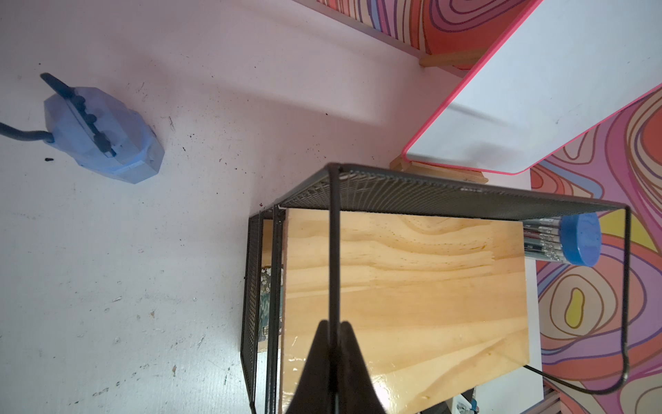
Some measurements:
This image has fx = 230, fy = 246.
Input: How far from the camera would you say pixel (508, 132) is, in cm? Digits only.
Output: 36.0
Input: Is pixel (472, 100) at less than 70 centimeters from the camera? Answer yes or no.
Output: Yes.
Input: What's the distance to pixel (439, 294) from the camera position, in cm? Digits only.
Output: 19.3
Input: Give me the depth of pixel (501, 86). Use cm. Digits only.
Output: 27.4
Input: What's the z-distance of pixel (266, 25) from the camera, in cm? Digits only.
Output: 32.3
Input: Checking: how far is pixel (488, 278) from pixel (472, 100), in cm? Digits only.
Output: 19.7
